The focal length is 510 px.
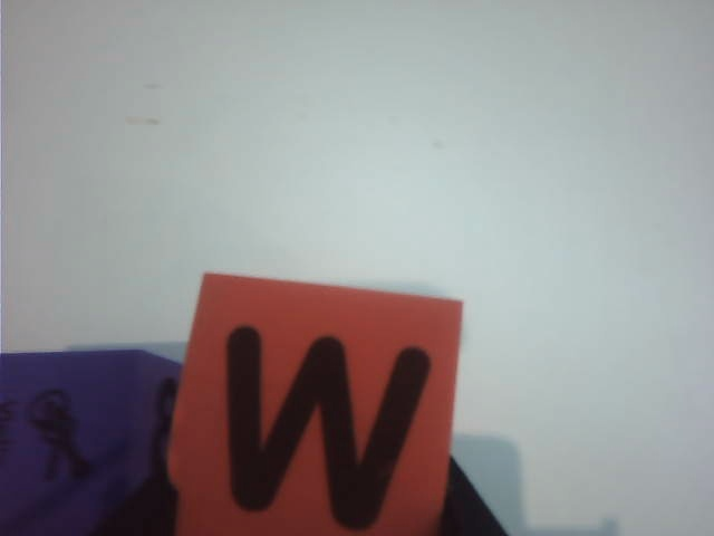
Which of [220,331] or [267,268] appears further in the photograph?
[267,268]

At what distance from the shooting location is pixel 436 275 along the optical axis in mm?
202

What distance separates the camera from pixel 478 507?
0.083 m

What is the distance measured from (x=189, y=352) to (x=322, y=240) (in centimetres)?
11.7

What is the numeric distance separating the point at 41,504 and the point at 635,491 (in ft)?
0.607

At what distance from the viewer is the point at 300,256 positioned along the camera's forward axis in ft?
0.672

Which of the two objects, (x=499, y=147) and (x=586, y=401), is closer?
(x=586, y=401)

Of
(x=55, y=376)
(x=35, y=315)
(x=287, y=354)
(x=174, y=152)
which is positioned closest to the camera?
(x=287, y=354)

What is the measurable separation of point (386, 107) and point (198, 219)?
3.73 inches

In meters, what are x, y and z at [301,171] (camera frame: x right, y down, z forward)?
(-0.026, -0.040, 0.216)

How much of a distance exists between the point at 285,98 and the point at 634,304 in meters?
0.168

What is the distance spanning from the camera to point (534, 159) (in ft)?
0.708

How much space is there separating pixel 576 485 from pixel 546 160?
127 mm

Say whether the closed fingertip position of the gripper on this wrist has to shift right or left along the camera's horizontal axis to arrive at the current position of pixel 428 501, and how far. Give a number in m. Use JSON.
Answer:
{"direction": "right", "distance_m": 0.020}

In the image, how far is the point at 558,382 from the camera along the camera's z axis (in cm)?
18.9

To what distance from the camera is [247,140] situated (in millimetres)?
221

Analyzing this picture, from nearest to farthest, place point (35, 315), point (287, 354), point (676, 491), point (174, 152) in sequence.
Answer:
point (287, 354) < point (676, 491) < point (35, 315) < point (174, 152)

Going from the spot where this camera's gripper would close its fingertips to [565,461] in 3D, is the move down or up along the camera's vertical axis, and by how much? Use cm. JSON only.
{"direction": "down", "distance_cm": 3.2}

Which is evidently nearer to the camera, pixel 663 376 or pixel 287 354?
pixel 287 354

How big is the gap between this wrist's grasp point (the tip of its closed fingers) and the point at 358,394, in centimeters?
1.8

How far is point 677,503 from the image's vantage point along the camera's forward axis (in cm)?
17.6

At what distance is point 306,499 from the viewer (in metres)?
0.085

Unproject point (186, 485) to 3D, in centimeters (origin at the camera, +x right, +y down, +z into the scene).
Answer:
(-3.0, 3.8, 8.8)

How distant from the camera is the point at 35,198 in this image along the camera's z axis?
0.704 feet

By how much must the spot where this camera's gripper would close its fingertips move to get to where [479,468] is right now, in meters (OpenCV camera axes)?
(0.050, 0.034, 0.085)

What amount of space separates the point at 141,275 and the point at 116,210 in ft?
0.103

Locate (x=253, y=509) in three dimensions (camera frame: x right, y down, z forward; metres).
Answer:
(-0.018, 0.041, 0.085)
